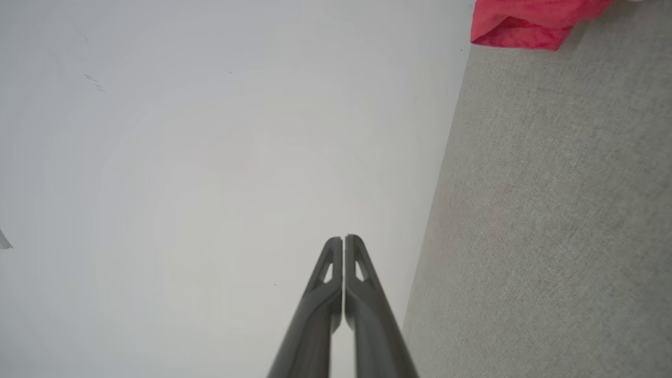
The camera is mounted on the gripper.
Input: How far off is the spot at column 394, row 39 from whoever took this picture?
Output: 49.0cm
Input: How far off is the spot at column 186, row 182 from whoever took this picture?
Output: 56.6cm
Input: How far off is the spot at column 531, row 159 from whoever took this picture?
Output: 20.9cm
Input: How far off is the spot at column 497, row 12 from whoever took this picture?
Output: 17.6cm
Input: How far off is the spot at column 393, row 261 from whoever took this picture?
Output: 65.5cm
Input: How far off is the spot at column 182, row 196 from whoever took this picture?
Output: 57.8cm
